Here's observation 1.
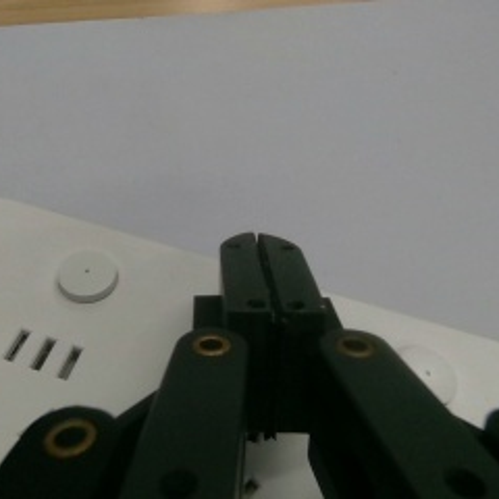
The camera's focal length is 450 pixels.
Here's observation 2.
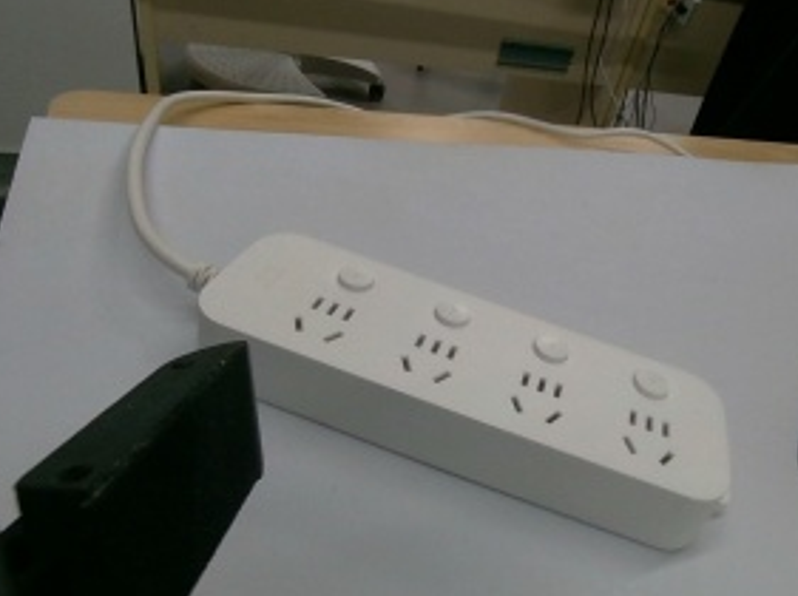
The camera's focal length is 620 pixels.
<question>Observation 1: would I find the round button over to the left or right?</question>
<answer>left</answer>
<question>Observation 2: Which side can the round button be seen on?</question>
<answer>right</answer>
